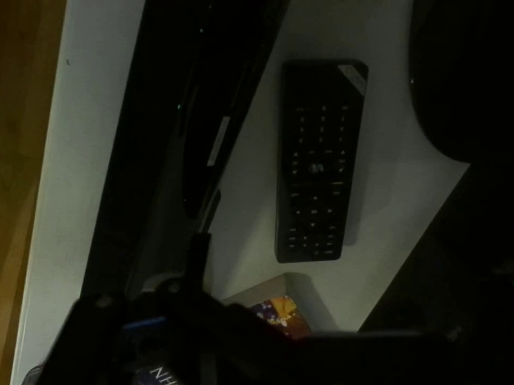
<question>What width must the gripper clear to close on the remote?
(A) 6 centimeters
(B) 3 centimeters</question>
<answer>A</answer>
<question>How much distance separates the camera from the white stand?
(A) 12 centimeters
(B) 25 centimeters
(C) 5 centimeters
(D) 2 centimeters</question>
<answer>B</answer>
